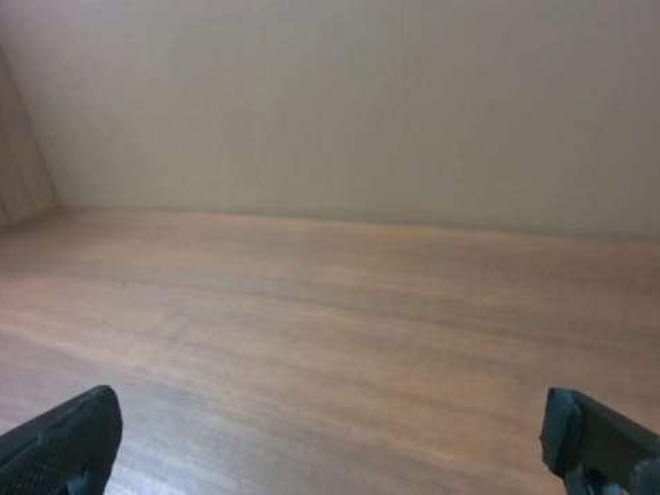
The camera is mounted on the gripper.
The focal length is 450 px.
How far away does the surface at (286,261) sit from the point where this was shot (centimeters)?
60.3 cm
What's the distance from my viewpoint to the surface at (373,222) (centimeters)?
69.5 cm
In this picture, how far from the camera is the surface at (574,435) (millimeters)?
85 mm
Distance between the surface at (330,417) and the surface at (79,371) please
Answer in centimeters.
26.2 cm
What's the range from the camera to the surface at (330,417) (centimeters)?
34.3 cm
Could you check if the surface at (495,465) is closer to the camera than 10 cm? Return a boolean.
false
